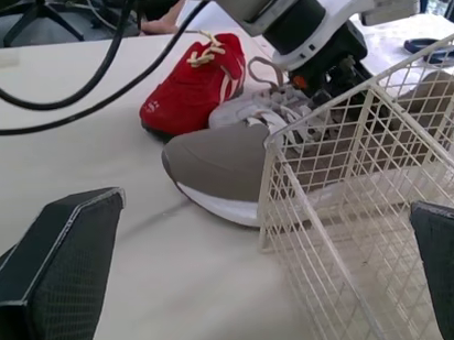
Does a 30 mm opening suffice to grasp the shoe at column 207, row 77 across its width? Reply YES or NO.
NO.
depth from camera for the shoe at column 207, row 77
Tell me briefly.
About 440 mm.
